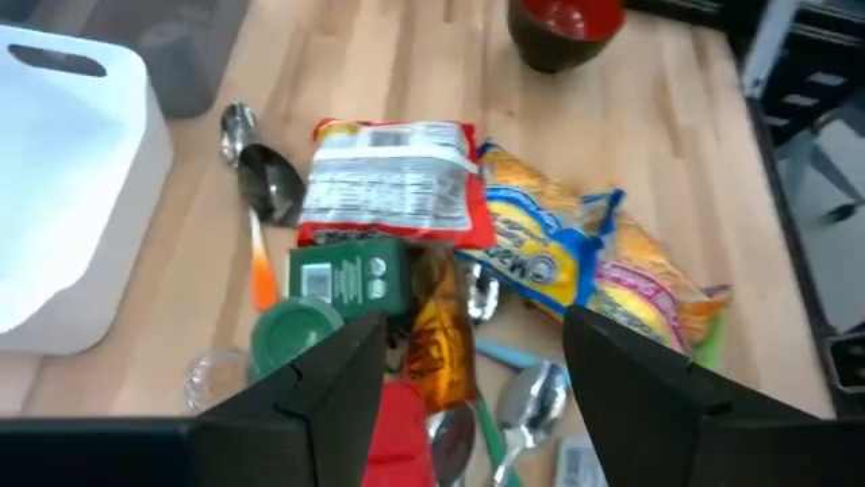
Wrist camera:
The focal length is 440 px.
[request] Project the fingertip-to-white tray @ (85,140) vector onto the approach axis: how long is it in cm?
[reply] 25 centimetres.
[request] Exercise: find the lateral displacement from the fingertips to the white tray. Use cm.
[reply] Left by 28 centimetres.
